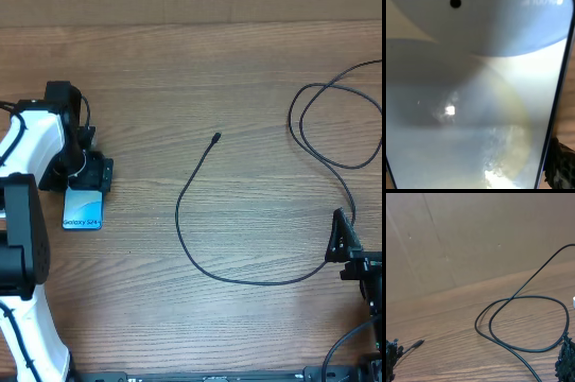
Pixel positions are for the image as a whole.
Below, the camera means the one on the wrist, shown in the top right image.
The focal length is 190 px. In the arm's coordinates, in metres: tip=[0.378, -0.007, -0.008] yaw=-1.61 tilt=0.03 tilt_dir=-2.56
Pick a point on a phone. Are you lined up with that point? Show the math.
Phone: at (457, 82)
Going straight down, the gripper lands at: (467, 150)
Error right in the image: about -0.004 m
Error up in the image: about 0.040 m
Image right, in the arm's axes = (cos(yaw), sin(yaw)) = (cos(-1.61), sin(-1.61)) = (-0.039, -0.999)
Image up, in the arm's axes = (-sin(yaw), cos(yaw)) = (0.999, -0.039)
Move = error right * image right + error up * image up = -0.004 * (-0.039, -0.999) + 0.040 * (0.999, -0.039) = (0.040, 0.002) m
Goal = tip + move = (0.378, -0.007) + (0.040, 0.002) = (0.418, -0.005) m
Length of the move = sqrt(0.040^2 + 0.002^2) = 0.040 m
Lined up (within 0.02 m)? 0.040 >= 0.02, so no
